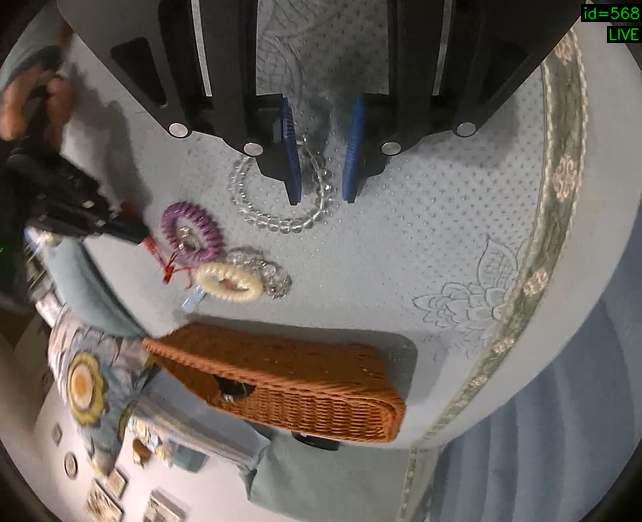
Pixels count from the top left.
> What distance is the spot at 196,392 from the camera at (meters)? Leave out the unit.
0.296
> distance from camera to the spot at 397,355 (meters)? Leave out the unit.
0.217
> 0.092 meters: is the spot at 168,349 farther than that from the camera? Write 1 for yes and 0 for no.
1
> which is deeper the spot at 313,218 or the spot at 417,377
spot at 417,377
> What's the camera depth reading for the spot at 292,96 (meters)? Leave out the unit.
0.102
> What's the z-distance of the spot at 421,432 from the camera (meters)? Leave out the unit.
0.449
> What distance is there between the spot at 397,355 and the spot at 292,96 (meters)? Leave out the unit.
0.226
